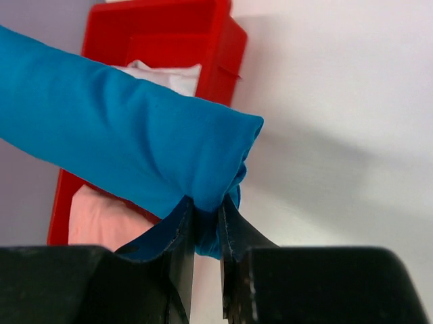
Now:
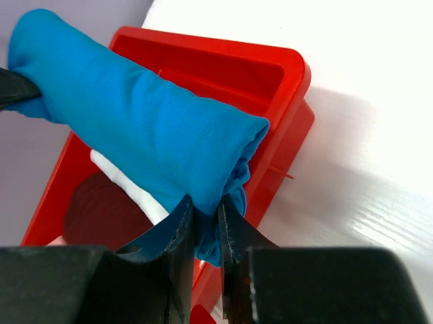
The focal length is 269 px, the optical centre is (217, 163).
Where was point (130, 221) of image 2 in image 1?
hidden
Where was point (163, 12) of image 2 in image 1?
out of view
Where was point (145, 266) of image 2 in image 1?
on the gripper
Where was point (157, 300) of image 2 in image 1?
on the gripper
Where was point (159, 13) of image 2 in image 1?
out of view
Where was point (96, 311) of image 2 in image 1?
on the gripper
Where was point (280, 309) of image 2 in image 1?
on the gripper
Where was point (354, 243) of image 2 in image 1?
[273, 98]
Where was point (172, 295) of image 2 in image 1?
on the gripper
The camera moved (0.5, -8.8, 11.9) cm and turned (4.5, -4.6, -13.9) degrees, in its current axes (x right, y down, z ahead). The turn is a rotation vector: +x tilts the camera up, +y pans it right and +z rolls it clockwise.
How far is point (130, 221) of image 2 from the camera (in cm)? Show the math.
Same point in image 1: hidden, so can't triangulate
Depth ≈ 29.8 cm
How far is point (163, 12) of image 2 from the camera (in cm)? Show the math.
Same point in image 1: out of view, so can't triangulate
Depth ≈ 44.6 cm
